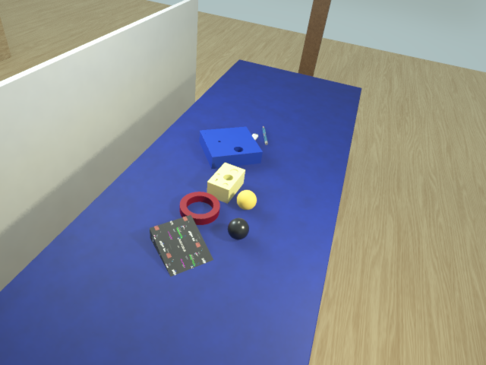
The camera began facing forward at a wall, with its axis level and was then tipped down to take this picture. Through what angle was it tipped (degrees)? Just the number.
38
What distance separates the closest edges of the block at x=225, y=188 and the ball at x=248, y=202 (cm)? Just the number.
2.4
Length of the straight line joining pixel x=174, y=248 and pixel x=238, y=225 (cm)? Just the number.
16.9
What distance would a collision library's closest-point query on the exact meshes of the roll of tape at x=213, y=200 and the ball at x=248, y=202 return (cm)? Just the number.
5.1
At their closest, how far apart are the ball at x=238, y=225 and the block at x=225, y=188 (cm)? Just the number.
10.1
